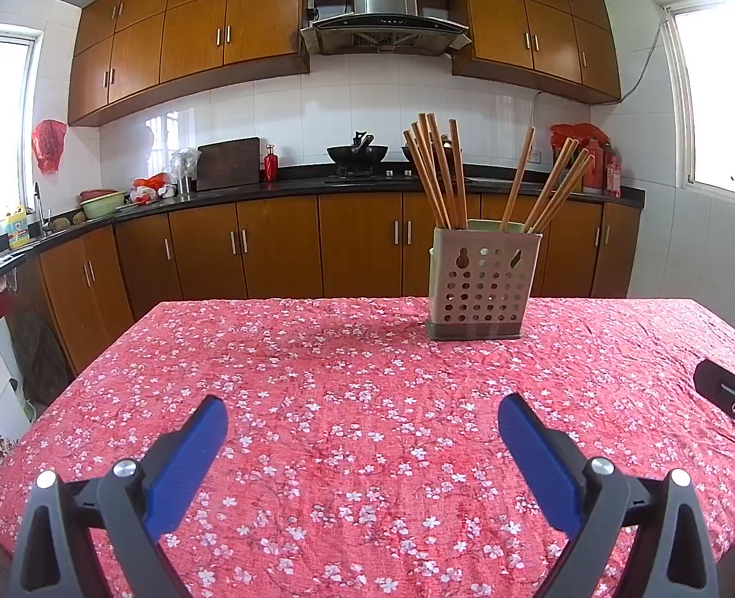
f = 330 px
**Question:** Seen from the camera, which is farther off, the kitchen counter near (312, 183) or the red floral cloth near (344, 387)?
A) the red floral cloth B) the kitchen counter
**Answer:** B

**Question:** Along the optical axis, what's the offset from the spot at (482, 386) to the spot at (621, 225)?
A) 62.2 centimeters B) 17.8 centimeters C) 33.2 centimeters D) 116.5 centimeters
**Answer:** D

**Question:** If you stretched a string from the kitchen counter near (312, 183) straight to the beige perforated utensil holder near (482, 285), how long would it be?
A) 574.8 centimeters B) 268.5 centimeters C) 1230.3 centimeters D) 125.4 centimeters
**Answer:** D

